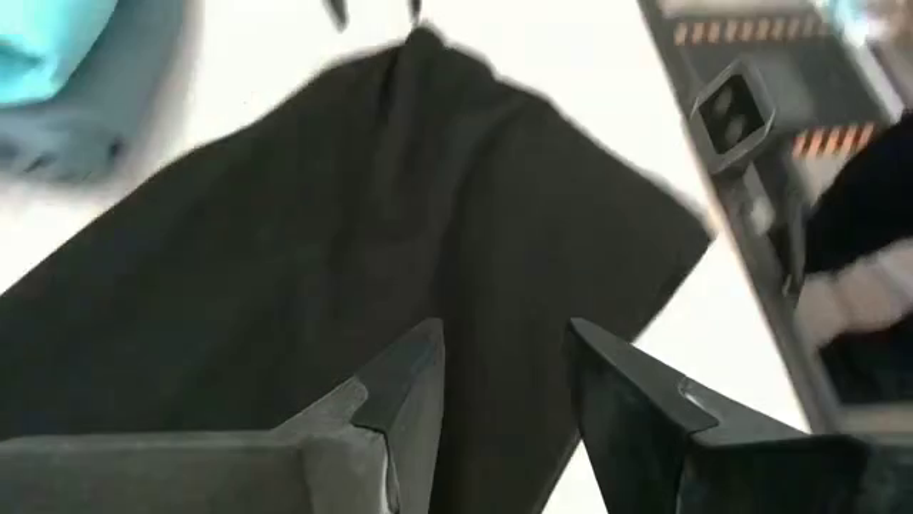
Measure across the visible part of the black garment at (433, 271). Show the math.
Physical size ~ 27.3 cm
Endpoints: (104, 215), (657, 310)
Size in pixels = sqrt((657 - 104)**2 + (310 - 215)**2) = 561 px
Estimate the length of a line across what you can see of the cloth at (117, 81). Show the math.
Physical size ~ 11.1 cm
Endpoints: (17, 173), (180, 25)
Size in pixels = sqrt((180 - 17)**2 + (173 - 25)**2) = 220 px
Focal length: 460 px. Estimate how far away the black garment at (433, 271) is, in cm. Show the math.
Depth = focal length * physical size / size in pixels = 460 * 27.3 / 561 = 22.4 cm
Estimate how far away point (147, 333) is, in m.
0.199
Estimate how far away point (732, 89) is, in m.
0.250
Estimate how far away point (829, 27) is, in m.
1.506
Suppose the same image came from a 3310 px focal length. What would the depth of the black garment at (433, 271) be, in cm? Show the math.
Depth = focal length * physical size / size in pixels = 3310 * 27.3 / 561 = 161.1 cm
